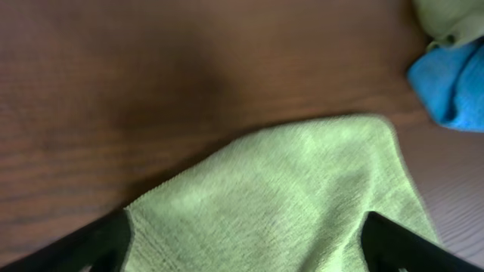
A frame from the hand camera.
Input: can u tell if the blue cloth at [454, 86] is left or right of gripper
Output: right
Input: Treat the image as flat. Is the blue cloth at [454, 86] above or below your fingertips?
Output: above
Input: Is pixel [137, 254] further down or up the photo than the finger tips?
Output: down
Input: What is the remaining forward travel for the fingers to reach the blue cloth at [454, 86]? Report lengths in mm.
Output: approximately 260mm
